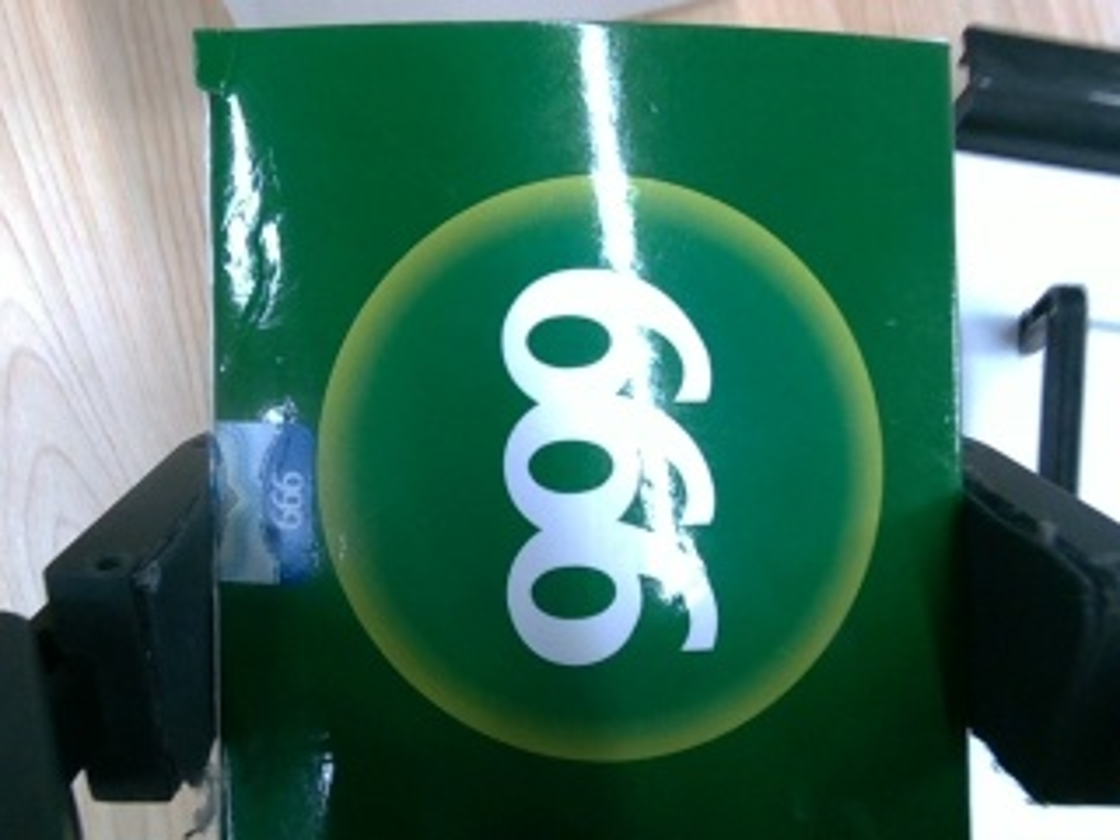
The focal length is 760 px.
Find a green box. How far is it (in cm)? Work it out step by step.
Location: (582, 236)
Endpoints: (218, 443), (956, 425)
Size in pixels = √((956 − 218)² + (443 − 425)²) = 738 px
True size ≈ 7.6 cm
Depth = focal length × true size / size in pixels = 760 × 7.6 / 738 = 7.8 cm
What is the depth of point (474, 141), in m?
0.075
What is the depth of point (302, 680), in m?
0.076
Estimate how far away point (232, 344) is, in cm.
7.5
